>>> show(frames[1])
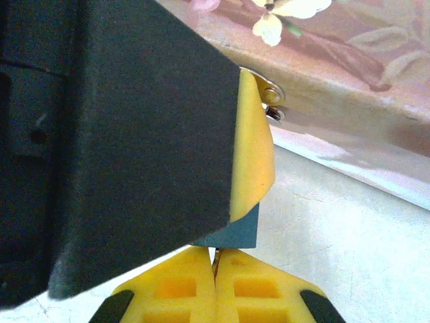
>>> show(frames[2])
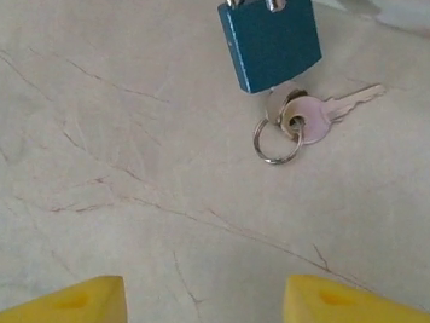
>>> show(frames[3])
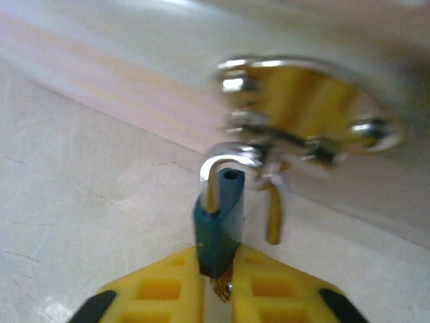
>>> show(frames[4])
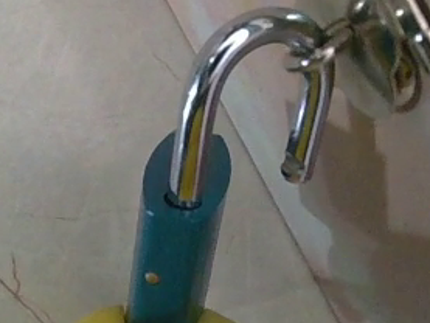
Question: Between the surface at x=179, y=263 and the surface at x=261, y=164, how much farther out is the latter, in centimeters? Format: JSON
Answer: {"estimate_cm": 4.9}

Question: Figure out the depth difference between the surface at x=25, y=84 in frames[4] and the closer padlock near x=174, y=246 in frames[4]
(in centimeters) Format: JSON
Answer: {"estimate_cm": 3.8}

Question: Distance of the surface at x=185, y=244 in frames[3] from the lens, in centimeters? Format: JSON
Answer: {"estimate_cm": 10.3}

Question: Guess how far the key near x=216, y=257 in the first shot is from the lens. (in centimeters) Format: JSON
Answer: {"estimate_cm": 8.3}

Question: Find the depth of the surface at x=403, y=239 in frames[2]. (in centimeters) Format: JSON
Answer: {"estimate_cm": 13.1}

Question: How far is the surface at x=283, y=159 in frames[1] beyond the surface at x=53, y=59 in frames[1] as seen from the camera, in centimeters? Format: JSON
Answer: {"estimate_cm": 10.5}

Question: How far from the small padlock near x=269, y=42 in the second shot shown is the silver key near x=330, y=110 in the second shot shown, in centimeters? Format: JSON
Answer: {"estimate_cm": 3.3}

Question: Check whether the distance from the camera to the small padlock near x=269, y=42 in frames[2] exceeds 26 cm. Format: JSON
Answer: {"estimate": false}

